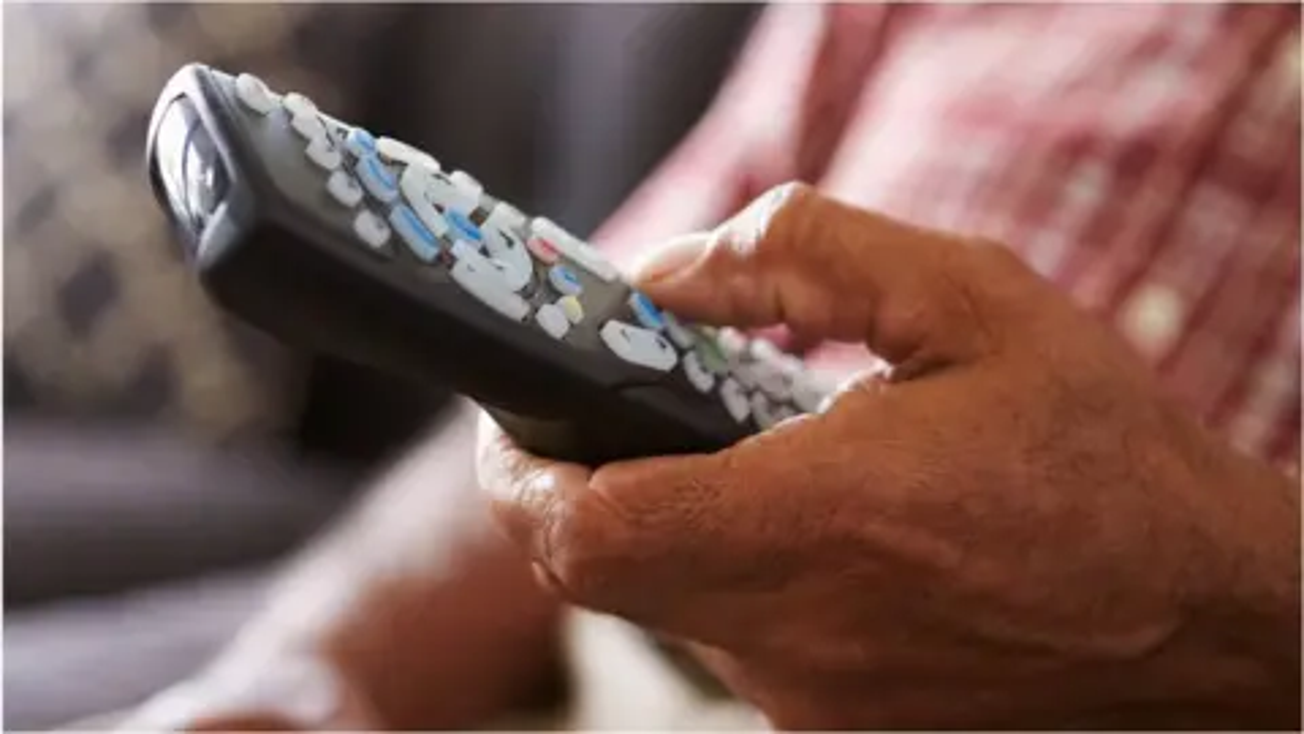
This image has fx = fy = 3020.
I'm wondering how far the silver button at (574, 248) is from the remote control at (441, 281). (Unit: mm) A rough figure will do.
About 68 millimetres, straight-line.

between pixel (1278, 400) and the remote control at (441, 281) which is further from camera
Pixel (1278, 400), it's more distant.

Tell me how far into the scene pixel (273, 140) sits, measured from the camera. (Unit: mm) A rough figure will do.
Approximately 529 millimetres.

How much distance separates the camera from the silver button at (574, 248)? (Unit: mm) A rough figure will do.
The camera is 613 millimetres from the silver button at (574, 248).

